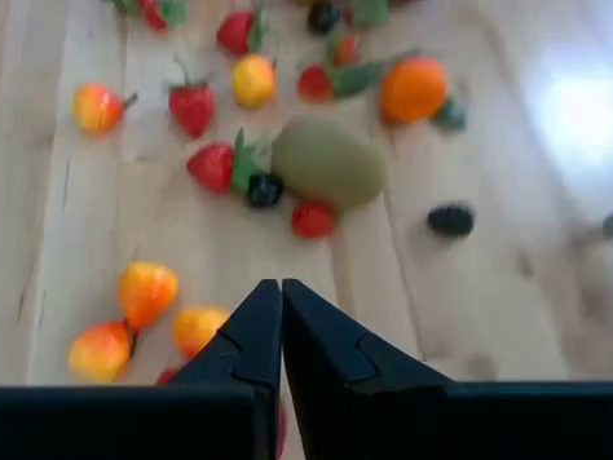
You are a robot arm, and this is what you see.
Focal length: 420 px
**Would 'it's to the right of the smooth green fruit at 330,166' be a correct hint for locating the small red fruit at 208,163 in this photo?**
no

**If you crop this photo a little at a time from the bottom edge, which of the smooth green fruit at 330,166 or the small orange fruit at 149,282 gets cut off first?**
the small orange fruit

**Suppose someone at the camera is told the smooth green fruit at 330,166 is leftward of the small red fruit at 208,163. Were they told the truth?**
no

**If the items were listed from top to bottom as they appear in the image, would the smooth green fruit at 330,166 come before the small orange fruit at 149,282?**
yes

